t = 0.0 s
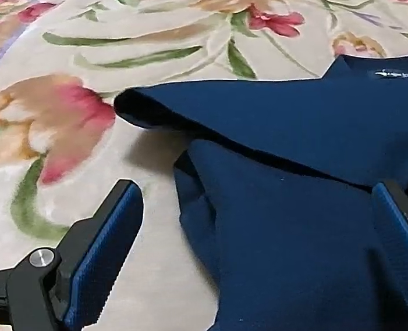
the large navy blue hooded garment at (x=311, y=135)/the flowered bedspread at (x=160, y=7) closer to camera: large navy blue hooded garment
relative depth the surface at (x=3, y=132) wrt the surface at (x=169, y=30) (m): -0.150
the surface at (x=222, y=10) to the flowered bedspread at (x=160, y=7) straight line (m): 0.093
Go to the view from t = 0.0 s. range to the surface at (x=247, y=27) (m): 0.451
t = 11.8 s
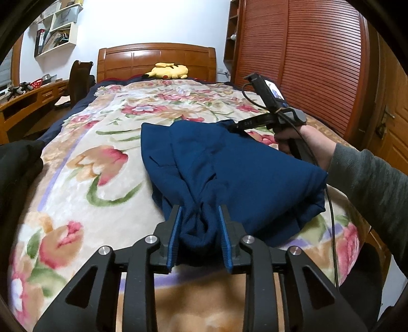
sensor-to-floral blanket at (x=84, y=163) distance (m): 0.270
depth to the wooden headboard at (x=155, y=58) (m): 1.423
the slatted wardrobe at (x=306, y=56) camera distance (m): 0.734
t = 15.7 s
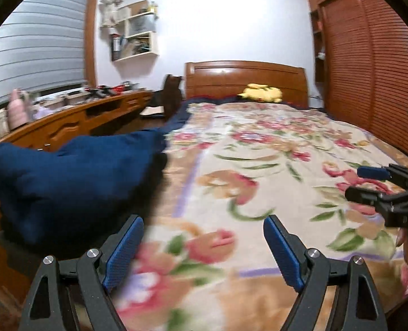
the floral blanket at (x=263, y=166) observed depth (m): 0.511
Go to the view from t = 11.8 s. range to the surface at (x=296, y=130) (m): 0.232
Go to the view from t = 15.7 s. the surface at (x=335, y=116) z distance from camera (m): 1.368
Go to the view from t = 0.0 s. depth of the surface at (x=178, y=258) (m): 0.208
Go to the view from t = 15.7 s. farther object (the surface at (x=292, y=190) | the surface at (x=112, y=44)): surface at (x=112, y=44)
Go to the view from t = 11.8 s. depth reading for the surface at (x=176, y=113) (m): 0.576
